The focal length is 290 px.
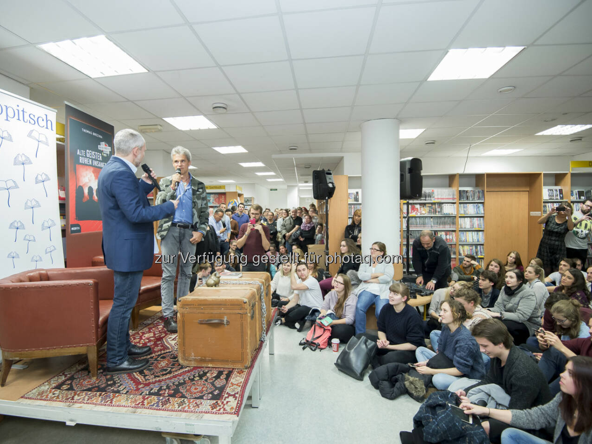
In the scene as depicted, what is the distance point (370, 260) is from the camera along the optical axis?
4.23m

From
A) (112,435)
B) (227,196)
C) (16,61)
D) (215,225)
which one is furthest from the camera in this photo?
(227,196)

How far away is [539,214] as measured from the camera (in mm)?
7169

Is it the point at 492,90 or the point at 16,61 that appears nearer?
the point at 16,61

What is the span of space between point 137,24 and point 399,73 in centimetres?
273

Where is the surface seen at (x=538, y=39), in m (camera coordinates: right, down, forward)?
(2.28, -1.72, 2.87)

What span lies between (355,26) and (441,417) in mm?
2973

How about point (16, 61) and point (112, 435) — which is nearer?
point (112, 435)

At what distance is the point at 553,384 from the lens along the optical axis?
2208mm

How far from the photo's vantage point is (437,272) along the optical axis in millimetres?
4357

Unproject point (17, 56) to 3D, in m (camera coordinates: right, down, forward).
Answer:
(-2.81, -1.67, 2.87)

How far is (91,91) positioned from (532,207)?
923 centimetres

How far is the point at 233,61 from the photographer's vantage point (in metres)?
3.06

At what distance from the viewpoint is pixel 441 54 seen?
3.06 meters

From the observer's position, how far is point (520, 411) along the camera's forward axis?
1817mm

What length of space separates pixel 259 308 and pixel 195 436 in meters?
0.96

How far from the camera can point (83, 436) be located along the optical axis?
1990mm

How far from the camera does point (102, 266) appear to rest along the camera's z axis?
9.45 ft

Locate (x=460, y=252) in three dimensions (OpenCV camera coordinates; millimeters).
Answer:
(3931, 736, 7222)

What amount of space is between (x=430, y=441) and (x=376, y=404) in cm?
72

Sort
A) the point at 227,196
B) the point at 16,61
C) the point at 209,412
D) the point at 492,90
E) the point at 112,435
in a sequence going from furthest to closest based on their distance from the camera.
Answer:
the point at 227,196 > the point at 492,90 > the point at 16,61 > the point at 112,435 > the point at 209,412

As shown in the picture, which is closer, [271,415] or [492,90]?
[271,415]

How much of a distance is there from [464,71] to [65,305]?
4.43 meters
